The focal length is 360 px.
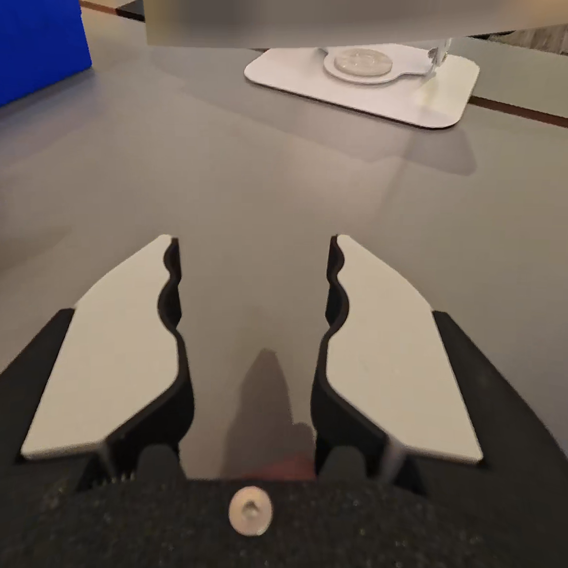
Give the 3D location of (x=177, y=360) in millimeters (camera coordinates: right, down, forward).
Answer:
(-23, 16, 76)

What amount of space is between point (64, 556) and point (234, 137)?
31.2 cm

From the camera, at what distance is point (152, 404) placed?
0.219 feet

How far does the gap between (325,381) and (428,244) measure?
199 millimetres

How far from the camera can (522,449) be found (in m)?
0.07

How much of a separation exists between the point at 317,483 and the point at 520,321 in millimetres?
206

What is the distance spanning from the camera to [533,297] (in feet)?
0.74

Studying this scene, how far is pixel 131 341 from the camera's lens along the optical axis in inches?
3.12

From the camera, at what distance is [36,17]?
30.2 centimetres

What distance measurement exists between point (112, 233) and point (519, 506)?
0.799 feet

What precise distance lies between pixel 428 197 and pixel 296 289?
135mm

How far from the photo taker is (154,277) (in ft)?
0.32

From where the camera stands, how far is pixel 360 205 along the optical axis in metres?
0.27

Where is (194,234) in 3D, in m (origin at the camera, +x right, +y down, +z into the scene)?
(-0.062, -0.035, 0.239)

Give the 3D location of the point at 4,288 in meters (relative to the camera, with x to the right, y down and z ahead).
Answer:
(-0.171, 0.002, 0.204)

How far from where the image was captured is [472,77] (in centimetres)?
38.6

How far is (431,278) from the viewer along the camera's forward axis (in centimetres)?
22.9
